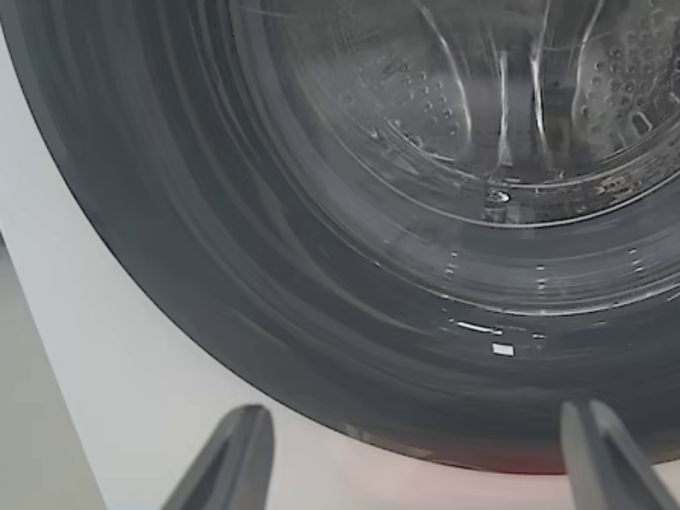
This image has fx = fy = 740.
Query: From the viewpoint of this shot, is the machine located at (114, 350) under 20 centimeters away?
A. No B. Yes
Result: A
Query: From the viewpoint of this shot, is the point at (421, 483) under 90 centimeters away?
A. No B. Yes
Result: B
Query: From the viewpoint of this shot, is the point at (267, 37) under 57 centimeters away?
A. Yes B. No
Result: A
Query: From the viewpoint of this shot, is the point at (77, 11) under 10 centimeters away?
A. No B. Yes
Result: A
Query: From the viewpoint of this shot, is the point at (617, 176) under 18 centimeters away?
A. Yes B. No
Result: B
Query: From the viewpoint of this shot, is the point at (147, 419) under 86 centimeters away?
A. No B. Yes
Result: B
